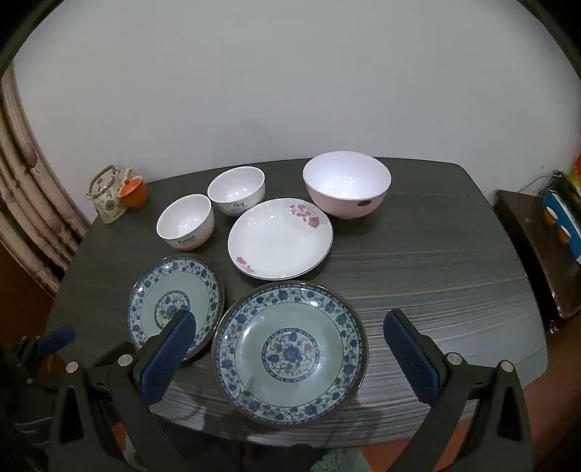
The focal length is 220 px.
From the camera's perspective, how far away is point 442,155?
47.3 cm

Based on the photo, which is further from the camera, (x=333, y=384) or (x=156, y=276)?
(x=156, y=276)

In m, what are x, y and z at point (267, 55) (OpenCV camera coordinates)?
(-0.048, -0.397, 0.345)

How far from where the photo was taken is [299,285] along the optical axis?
298mm

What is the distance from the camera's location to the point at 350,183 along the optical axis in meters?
0.407

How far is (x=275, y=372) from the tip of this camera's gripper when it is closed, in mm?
165

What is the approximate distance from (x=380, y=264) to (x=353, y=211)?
91 millimetres

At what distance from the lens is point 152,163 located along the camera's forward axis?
1.797ft

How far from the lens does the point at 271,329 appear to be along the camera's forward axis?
0.277 metres

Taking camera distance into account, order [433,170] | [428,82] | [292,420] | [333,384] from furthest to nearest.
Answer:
1. [433,170]
2. [428,82]
3. [333,384]
4. [292,420]

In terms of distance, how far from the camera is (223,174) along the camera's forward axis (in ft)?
1.403

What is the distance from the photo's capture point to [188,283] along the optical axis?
1.109 feet

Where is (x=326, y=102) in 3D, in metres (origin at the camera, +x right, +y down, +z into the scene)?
(0.082, -0.316, 0.423)

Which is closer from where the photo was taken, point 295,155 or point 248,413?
point 248,413

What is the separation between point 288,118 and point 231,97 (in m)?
0.145

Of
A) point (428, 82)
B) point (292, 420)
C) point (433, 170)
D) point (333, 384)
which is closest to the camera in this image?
point (292, 420)

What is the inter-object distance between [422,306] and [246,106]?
526mm

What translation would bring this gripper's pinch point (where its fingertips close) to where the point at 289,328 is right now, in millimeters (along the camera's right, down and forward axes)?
(-2, 73, 146)

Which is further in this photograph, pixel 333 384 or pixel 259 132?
pixel 259 132

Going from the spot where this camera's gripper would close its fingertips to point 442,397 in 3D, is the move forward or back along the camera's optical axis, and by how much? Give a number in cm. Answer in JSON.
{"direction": "back", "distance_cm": 8.5}

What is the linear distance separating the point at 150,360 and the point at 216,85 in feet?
1.762

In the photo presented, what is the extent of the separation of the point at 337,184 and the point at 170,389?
0.448 m

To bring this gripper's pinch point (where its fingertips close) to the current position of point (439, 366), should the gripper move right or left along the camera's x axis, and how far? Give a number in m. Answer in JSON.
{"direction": "right", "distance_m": 0.051}

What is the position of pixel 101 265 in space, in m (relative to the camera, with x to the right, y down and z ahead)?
(-0.460, 0.053, 0.400)

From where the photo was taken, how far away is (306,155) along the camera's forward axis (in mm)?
533

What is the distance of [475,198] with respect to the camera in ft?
1.302

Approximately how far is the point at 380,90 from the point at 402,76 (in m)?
0.069
